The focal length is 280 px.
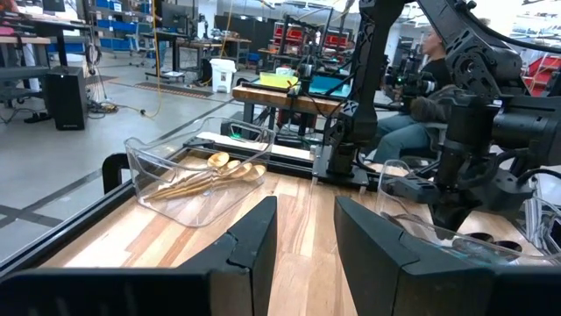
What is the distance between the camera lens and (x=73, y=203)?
1.800 metres

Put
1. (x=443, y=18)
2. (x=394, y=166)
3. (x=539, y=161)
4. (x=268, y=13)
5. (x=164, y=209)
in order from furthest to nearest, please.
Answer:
(x=268, y=13)
(x=394, y=166)
(x=164, y=209)
(x=443, y=18)
(x=539, y=161)

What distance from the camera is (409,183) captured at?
403mm

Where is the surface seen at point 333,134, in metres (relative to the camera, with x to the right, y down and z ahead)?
(0.112, -0.056, 0.623)

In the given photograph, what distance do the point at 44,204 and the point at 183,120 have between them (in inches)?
82.18

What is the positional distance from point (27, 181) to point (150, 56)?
4320 millimetres

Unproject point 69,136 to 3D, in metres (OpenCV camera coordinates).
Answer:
(-2.104, -0.234, 2.777)

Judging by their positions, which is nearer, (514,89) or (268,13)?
(514,89)

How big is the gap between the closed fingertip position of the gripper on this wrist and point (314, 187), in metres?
0.519

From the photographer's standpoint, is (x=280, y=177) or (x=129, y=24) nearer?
(x=280, y=177)

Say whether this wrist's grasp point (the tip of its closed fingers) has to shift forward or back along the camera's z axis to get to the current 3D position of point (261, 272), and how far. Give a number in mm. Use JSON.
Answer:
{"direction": "back", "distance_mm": 40}

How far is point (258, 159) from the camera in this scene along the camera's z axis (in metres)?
0.665

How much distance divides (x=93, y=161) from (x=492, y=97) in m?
2.742

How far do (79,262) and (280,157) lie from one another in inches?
18.10

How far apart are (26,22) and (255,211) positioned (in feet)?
14.499

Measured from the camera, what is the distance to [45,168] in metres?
2.169

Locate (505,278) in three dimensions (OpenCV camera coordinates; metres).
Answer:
(0.028, 0.015, 0.035)

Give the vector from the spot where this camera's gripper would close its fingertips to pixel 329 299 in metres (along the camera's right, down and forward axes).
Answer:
(0.048, 0.154, 0.240)

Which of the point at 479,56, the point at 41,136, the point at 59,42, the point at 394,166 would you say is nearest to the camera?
the point at 479,56

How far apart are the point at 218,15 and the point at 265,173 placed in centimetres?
525.5

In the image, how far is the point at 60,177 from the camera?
2.062 m

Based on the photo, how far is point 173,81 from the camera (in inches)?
209.66

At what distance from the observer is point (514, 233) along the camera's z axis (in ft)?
1.788

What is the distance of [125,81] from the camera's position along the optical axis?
16.494 ft

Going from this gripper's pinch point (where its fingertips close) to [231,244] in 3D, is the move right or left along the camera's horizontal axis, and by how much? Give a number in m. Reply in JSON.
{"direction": "left", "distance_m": 0.022}

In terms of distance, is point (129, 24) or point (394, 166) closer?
point (394, 166)

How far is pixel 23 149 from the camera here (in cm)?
240.2
